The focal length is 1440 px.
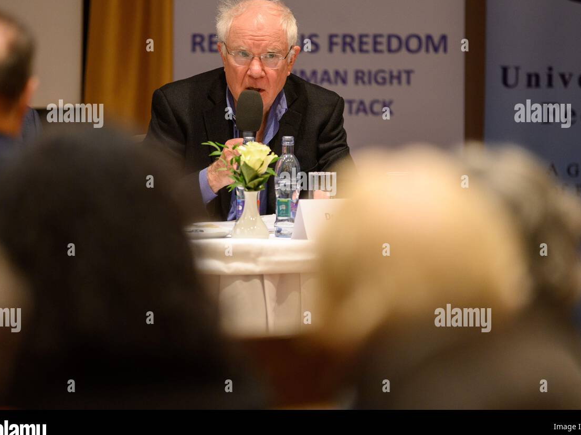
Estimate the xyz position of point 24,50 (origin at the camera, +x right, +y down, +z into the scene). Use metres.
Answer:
(-0.59, -0.37, 3.21)

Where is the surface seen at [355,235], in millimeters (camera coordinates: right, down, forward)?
(63, 17, 1404)

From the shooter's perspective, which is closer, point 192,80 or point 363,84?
point 192,80

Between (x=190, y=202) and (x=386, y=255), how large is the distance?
7.8 inches

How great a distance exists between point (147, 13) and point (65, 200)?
296 inches

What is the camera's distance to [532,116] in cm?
827

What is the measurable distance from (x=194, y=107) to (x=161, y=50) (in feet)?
7.62

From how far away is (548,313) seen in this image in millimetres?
1430

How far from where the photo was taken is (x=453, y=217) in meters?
1.41

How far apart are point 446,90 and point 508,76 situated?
370mm

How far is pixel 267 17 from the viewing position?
250 inches

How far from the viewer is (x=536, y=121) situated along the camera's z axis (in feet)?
27.1

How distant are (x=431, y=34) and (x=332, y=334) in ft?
23.3

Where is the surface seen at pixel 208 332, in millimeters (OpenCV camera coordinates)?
(-73, 102, 1276)

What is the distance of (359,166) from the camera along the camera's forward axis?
1.62m

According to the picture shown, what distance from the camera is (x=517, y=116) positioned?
8270mm

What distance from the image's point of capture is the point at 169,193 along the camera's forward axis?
1274 mm

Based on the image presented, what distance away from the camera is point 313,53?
8453 millimetres

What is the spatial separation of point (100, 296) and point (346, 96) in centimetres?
726
